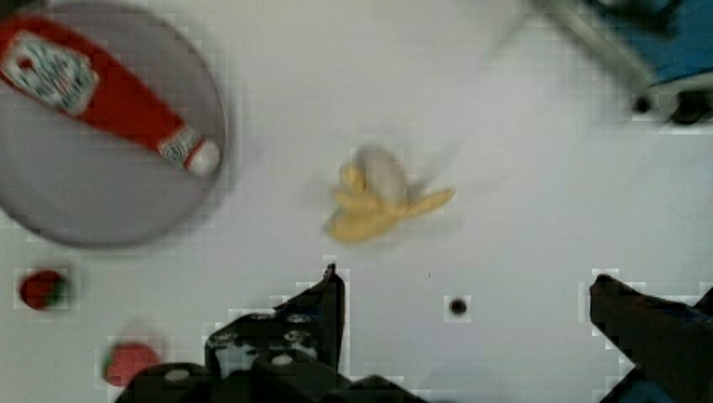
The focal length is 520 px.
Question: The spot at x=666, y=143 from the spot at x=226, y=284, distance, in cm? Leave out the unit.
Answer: 42.8

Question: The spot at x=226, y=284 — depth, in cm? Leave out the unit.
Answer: 45.8

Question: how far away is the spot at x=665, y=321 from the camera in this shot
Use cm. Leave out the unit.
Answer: 13.1

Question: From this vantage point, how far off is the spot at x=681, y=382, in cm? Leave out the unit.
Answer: 12.4

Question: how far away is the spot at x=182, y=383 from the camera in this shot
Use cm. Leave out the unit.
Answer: 9.2

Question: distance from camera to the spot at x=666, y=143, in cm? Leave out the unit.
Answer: 49.1

